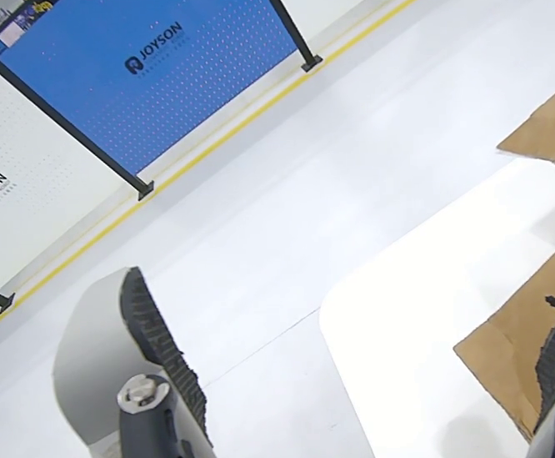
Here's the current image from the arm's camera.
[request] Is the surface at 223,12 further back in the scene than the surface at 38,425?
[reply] yes
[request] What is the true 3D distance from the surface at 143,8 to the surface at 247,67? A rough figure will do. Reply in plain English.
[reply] roughly 2 ft
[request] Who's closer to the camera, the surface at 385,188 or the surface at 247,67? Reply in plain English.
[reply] The surface at 385,188 is in front.
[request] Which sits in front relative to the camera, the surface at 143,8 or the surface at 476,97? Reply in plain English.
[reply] The surface at 476,97 sits closer.
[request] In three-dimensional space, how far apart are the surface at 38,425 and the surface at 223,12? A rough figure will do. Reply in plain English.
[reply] Straight line: 8 ft.
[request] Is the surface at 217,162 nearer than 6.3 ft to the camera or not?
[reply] no
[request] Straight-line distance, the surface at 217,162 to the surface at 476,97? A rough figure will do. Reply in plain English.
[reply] Around 5 ft.
